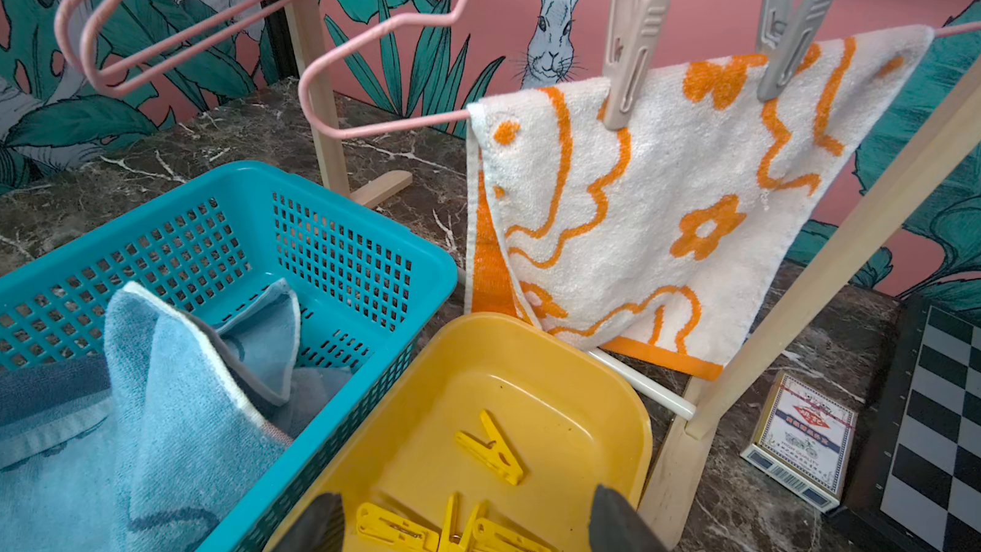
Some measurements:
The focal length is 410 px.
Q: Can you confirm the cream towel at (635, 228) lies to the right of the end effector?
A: Yes.
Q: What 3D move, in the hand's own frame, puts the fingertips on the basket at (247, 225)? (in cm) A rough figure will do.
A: 22 cm to the left, 5 cm down and 32 cm forward.
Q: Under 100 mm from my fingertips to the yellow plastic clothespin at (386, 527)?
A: No.
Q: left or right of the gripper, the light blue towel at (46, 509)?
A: Left.
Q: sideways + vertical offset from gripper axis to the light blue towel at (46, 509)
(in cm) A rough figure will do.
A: 26 cm to the left and 15 cm down.
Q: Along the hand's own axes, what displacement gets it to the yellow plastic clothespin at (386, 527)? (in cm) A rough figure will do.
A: 5 cm to the left, 17 cm down and 11 cm forward.
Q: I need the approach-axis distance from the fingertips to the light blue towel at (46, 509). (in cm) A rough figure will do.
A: Roughly 10 cm.
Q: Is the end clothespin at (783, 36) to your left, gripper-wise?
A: No.
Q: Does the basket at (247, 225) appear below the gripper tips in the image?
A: No.
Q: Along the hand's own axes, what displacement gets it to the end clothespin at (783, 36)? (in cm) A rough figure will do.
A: 16 cm to the right, 10 cm up and 17 cm forward.
